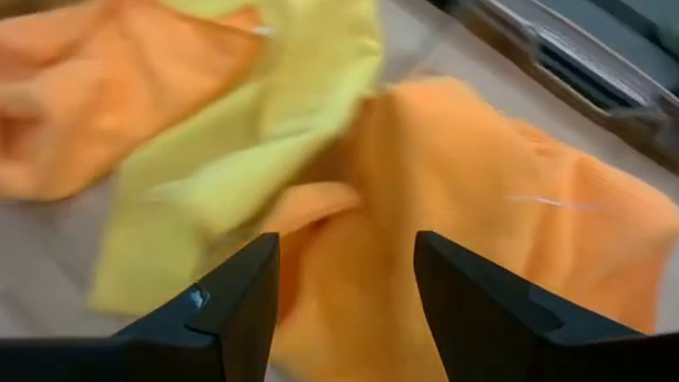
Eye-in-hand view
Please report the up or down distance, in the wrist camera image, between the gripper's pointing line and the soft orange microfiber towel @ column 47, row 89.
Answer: up 0.016 m
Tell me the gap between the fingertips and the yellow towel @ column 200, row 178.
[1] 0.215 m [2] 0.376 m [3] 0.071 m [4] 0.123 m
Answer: [4] 0.123 m
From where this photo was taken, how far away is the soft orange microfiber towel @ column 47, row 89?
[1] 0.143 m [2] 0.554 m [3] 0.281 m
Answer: [3] 0.281 m
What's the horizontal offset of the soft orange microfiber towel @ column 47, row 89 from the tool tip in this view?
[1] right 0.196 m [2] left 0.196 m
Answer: [2] left 0.196 m
